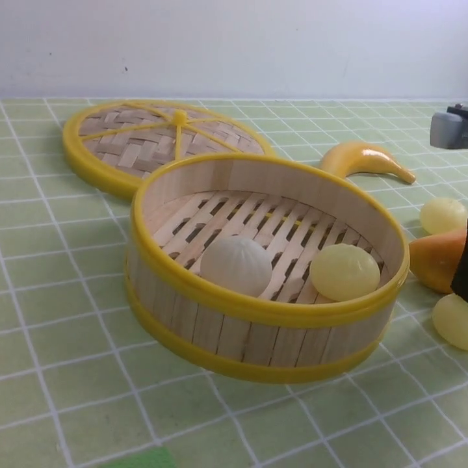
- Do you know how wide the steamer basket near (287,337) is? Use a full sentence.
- To fit around the steamer basket near (287,337), the fingers should spread 19.6cm.
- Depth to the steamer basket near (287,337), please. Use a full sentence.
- The camera depth at the steamer basket near (287,337) is 38.2cm.
